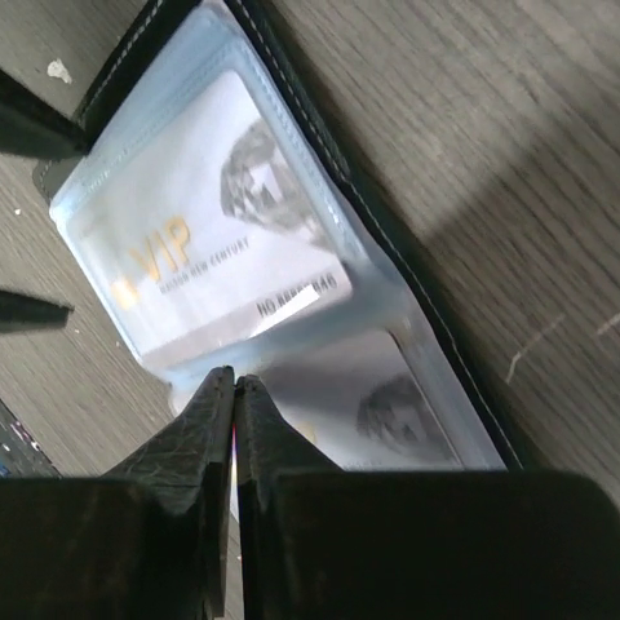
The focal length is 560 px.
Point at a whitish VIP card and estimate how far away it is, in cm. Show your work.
Location: (203, 246)
Endpoints: (147, 145), (256, 334)
Span in pixels = √((256 − 147)² + (334 − 145)²) = 218 px
Physical span ≈ 5.5 cm
Depth = focal length × physical span / span in pixels = 560 × 5.5 / 218 = 14.1 cm
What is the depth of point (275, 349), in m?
0.14
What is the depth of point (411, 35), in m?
0.10
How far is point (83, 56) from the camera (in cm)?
15.0
